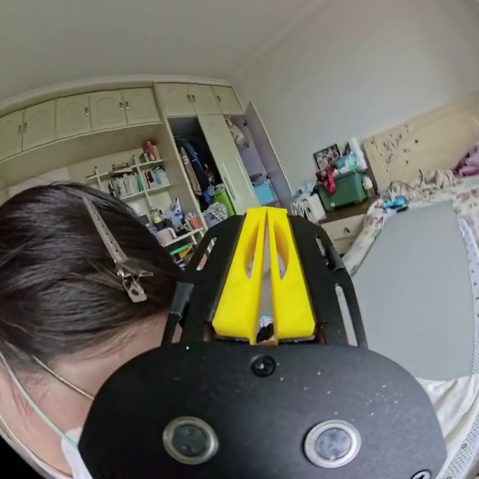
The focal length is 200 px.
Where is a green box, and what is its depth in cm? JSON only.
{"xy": [348, 186], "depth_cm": 269.9}
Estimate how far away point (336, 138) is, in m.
2.747
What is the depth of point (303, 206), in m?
3.054
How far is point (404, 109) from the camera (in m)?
1.984
